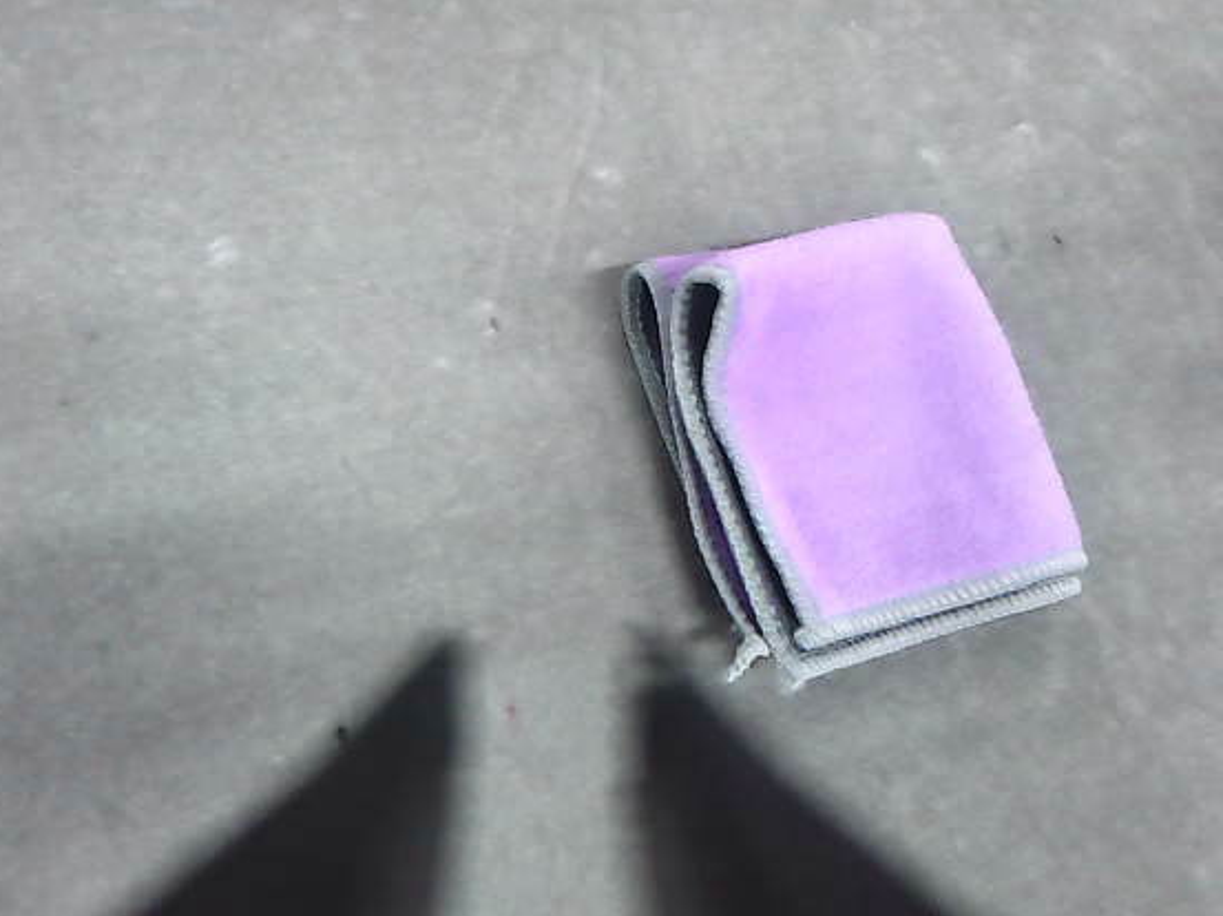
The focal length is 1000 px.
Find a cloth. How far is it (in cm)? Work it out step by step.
Pixel: (870, 432)
Edges: (792, 234), (916, 643)
Size in the image = √((916 - 792)² + (643 - 234)²) = 427 px
Physical size ≈ 12.6 cm
Depth = focal length × physical size / size in the image = 1000 × 12.6 / 427 = 29.5 cm
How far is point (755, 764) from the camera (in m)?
0.275
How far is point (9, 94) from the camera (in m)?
0.293
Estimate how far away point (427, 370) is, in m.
0.293
